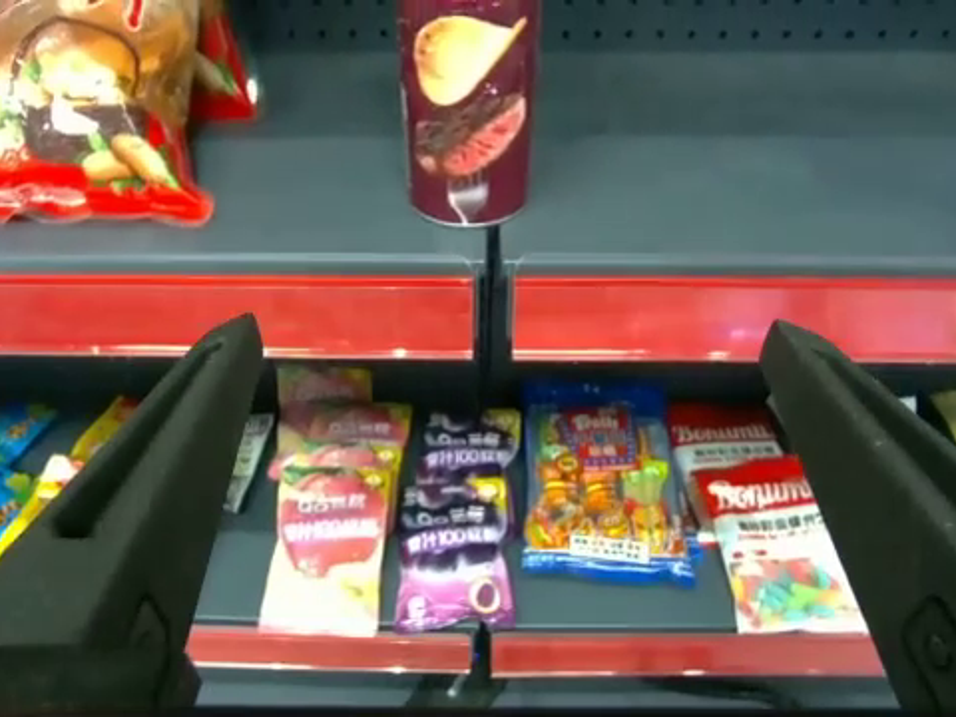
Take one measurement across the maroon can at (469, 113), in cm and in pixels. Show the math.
True size ≈ 6.0 cm
Opposite edges: (405, 113), (532, 113)
Apparent size = 532 − 405 = 127 px
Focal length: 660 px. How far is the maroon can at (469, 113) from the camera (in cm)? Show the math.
Distance = focal length × true size / apparent size = 660 × 6.0 / 127 = 31.2 cm
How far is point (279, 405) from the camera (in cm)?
76.9
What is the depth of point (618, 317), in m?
0.31
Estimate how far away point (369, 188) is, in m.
0.36
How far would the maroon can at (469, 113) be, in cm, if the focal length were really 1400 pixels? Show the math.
Distance = focal length × true size / apparent size = 1400 × 6.0 / 127 = 66.1 cm
